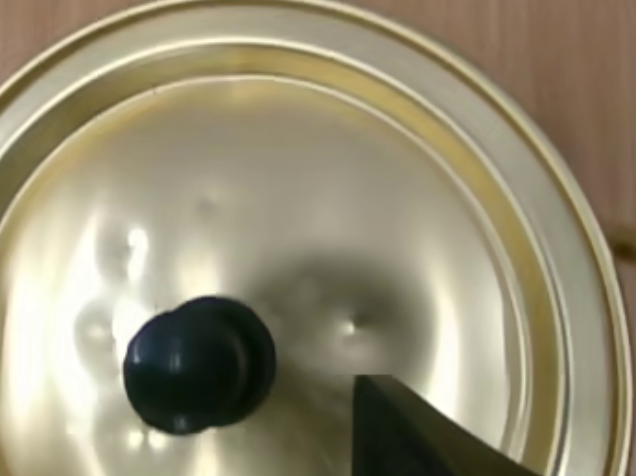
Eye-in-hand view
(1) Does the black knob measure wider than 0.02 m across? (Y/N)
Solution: Y.
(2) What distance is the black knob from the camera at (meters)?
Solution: Approximately 0.134 m.
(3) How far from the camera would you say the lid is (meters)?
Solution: Approximately 0.158 m.
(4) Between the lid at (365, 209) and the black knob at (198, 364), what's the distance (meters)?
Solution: Approximately 0.052 m.
